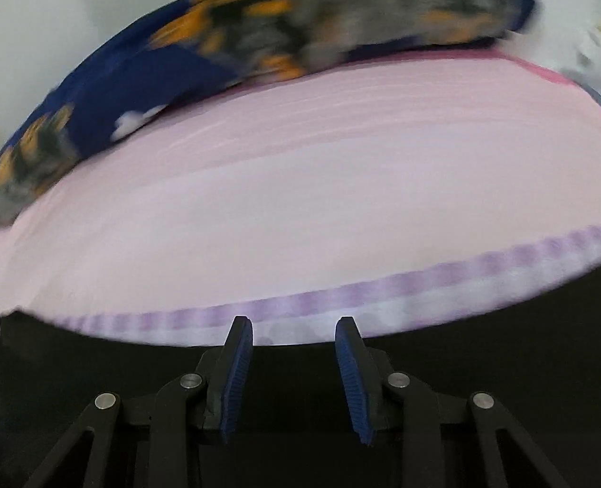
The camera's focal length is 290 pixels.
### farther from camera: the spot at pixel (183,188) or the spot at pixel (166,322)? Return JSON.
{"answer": "spot at pixel (183,188)"}

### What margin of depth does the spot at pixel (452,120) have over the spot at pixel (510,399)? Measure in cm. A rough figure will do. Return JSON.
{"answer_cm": 11}

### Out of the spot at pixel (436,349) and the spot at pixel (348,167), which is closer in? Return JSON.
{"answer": "spot at pixel (436,349)"}

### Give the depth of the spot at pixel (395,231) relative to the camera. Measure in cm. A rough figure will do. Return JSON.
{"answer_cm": 16}

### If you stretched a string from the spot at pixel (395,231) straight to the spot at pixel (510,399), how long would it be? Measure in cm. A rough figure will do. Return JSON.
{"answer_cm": 11}

